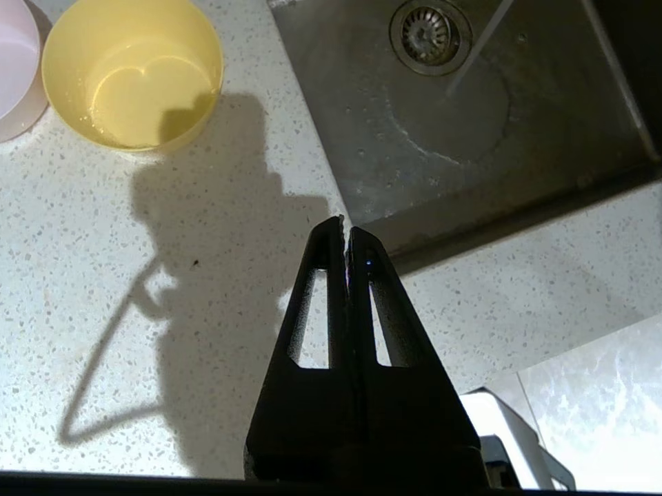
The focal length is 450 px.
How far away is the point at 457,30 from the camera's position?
0.654 meters

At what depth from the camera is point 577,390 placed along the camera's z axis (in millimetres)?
1313

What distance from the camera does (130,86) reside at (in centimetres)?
33.6

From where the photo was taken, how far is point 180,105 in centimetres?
34.0

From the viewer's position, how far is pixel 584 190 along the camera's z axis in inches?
24.88

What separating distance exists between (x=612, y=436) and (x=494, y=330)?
4.096ft

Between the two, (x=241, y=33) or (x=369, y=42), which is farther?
(x=369, y=42)

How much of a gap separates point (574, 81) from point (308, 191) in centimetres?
51.7

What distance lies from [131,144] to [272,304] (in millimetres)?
162

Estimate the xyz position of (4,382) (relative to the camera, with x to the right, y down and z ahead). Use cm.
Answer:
(-23.2, 9.6, 29.7)

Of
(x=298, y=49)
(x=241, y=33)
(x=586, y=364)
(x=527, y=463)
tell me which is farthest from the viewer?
(x=586, y=364)

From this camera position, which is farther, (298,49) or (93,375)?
(298,49)

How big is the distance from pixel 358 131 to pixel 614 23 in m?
0.389

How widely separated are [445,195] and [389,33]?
0.797 ft

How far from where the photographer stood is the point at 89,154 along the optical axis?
0.326 metres

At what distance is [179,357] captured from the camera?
0.318m

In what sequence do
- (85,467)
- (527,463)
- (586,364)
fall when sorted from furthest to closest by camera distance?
(586,364)
(527,463)
(85,467)

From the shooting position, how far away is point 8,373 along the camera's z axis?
0.980ft

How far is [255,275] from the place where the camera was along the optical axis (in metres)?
0.334

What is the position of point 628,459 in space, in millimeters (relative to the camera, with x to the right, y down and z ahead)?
(832, 596, 1305)

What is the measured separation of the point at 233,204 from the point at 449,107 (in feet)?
1.358

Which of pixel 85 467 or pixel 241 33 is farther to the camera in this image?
pixel 241 33

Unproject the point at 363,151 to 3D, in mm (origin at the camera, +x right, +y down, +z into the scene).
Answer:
(42, -131, 611)
